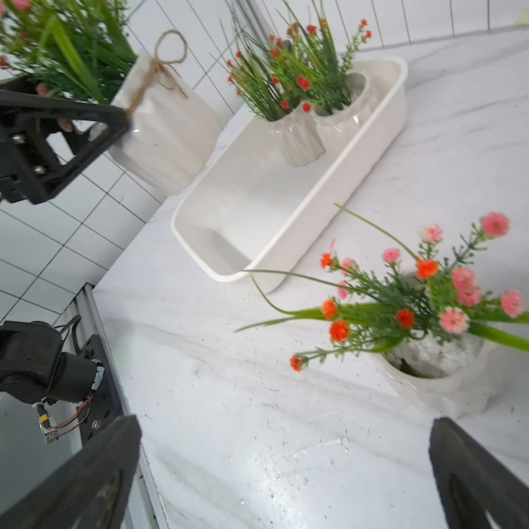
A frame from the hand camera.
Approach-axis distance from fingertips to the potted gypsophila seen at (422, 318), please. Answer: The potted gypsophila seen at (422, 318): 7.1 cm.
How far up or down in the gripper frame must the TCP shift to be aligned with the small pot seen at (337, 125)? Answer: It's 6.7 cm up in the gripper's frame.
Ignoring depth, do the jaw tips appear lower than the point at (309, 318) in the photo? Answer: Yes.
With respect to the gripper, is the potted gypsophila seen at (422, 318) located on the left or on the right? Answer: The potted gypsophila seen at (422, 318)? right.
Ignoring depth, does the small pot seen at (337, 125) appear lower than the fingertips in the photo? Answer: No.
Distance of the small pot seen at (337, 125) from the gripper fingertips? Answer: Looks like 36.0 cm.
